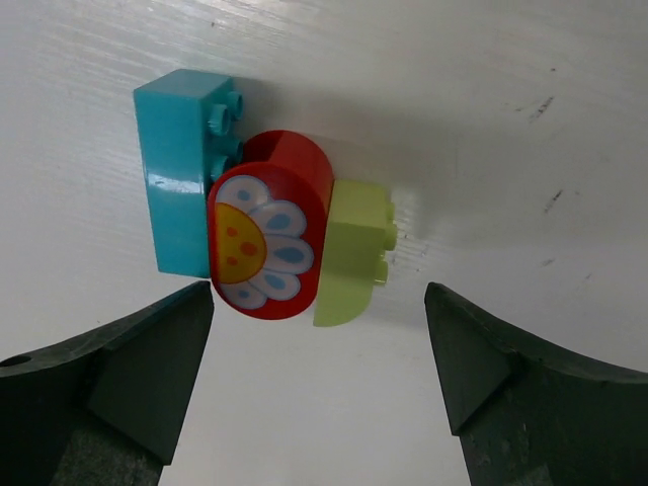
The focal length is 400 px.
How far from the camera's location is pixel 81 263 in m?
0.184

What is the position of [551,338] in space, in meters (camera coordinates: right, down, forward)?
(0.104, 0.047, 0.188)

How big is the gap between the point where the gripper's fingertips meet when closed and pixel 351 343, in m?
0.063

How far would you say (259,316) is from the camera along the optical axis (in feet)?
0.488

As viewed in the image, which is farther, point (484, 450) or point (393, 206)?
point (393, 206)

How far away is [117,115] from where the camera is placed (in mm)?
144

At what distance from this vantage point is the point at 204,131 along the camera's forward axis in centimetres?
11.4

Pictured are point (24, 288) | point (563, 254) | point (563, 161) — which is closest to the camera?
point (563, 161)

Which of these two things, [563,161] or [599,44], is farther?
[563,161]

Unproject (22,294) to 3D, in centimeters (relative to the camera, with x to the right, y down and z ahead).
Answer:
(-15.6, 2.7, 19.8)

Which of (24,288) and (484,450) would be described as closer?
(484,450)

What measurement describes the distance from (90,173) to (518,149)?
0.538ft

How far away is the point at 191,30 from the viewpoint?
127 mm

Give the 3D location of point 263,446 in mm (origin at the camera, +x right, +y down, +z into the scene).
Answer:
(-45, 135, 259)

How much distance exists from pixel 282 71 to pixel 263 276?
70mm

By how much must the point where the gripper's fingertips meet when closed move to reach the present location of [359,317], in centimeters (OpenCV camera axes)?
(1.9, 1.8, 4.1)

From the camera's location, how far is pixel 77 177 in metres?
0.159

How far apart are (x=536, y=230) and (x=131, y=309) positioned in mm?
190

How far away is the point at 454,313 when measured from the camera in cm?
11.4

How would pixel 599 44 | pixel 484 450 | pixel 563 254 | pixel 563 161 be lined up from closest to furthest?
pixel 484 450
pixel 599 44
pixel 563 161
pixel 563 254

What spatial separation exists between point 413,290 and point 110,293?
14.6cm

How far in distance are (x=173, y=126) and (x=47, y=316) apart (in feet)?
0.517

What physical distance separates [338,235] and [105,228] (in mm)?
111

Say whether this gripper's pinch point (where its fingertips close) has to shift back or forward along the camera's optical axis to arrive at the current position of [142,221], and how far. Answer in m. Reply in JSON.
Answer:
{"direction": "forward", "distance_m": 0.019}

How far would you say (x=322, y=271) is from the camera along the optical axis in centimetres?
13.5

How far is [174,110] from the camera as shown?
11.0 centimetres

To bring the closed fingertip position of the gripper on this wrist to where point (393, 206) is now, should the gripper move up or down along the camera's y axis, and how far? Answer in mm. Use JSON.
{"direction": "up", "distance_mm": 32}
